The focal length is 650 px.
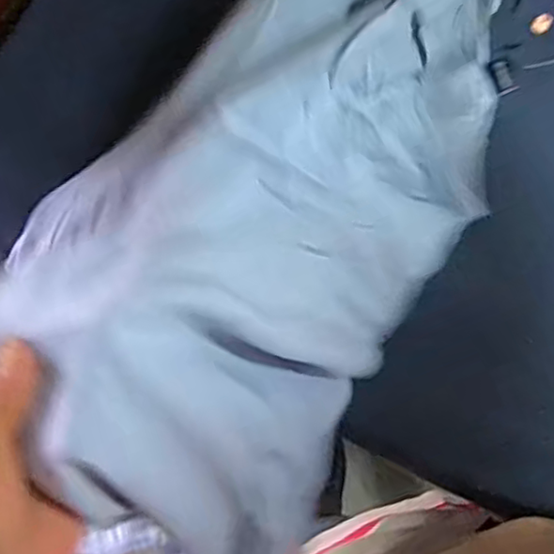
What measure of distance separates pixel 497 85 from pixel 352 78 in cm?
16.3

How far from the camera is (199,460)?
1.005 ft

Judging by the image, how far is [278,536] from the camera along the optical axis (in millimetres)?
346

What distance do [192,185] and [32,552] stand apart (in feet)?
0.58

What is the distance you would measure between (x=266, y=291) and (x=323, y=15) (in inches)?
6.80

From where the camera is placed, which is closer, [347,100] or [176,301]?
[176,301]

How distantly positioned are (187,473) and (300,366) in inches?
3.50

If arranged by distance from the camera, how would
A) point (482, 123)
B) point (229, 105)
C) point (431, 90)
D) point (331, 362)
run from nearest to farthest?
point (229, 105) < point (331, 362) < point (431, 90) < point (482, 123)

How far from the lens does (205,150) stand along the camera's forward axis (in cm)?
34.2

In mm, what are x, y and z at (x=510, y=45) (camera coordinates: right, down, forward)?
(183, -182, 497)

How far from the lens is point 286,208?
13.98 inches

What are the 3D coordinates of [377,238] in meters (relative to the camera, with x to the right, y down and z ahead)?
(0.061, -0.024, 0.396)

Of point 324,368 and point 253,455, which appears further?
point 324,368

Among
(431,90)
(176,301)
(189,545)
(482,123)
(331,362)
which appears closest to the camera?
(176,301)

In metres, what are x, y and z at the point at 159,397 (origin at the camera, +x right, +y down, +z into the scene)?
(-0.049, 0.049, 0.279)

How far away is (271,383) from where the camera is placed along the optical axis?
0.35 metres

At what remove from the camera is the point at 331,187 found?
373 mm

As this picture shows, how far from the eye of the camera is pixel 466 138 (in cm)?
46.2

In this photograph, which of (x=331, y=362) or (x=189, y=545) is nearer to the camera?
(x=189, y=545)

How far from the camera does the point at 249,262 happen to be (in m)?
0.32

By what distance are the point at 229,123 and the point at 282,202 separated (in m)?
0.05

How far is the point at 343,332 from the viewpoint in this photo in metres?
0.39

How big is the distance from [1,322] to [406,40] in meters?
0.26
